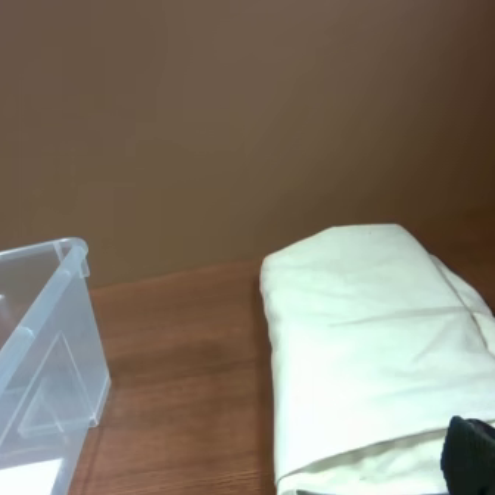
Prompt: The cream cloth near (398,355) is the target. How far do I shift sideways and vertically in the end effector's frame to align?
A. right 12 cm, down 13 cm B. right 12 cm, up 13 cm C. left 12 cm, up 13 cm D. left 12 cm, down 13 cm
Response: A

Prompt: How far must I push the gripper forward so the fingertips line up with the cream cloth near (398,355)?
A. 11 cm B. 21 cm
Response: B

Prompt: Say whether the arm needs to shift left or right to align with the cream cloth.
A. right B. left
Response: A

